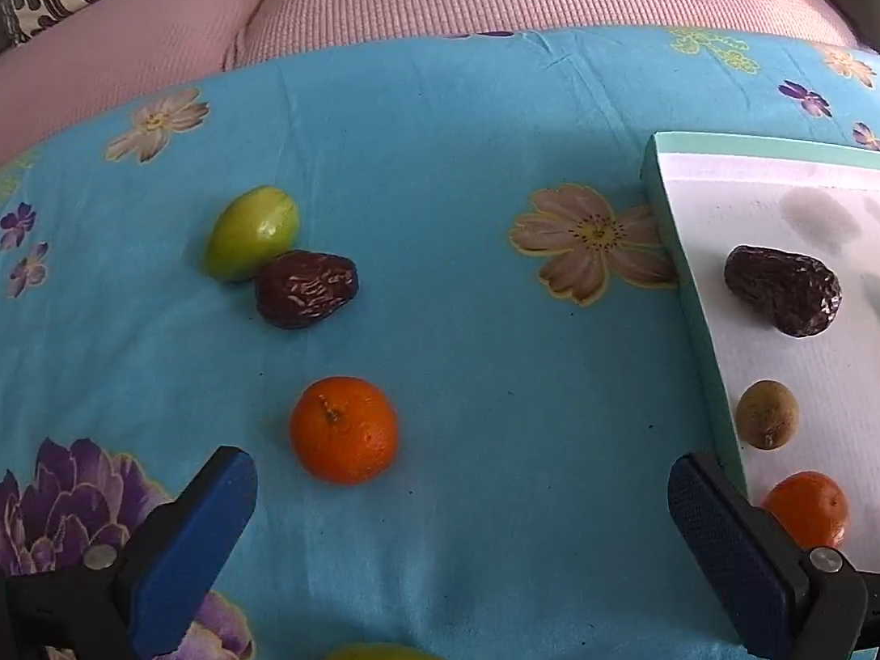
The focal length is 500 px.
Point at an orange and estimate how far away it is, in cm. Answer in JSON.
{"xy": [344, 427], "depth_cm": 15.7}
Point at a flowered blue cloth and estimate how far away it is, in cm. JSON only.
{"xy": [69, 365], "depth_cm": 20.0}
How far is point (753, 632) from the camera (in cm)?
6.4
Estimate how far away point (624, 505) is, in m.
0.163
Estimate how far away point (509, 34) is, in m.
0.339
